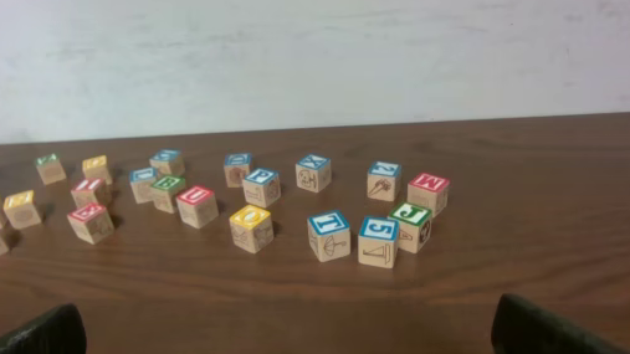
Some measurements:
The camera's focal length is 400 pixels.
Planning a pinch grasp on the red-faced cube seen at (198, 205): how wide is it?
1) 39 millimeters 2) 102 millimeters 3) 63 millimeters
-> 1) 39 millimeters
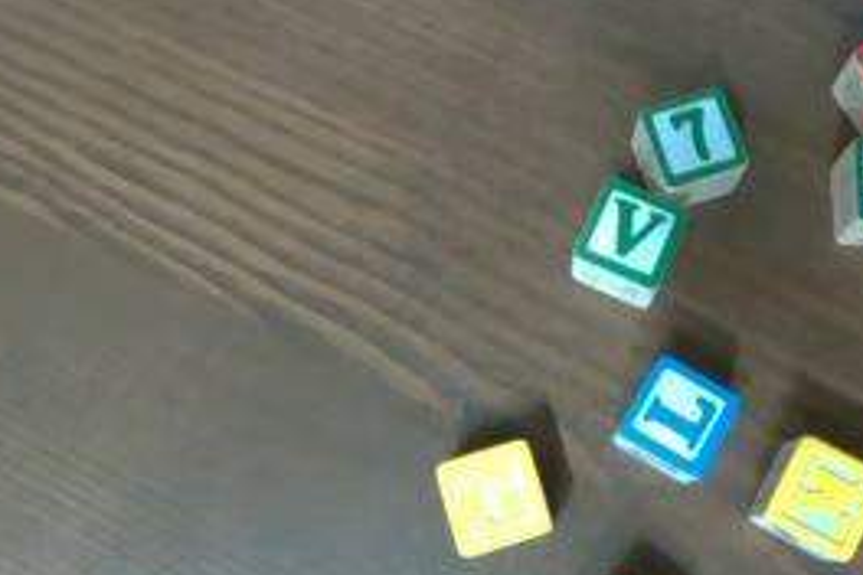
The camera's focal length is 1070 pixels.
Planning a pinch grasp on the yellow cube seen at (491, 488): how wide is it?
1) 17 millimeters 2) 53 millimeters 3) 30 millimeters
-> 3) 30 millimeters
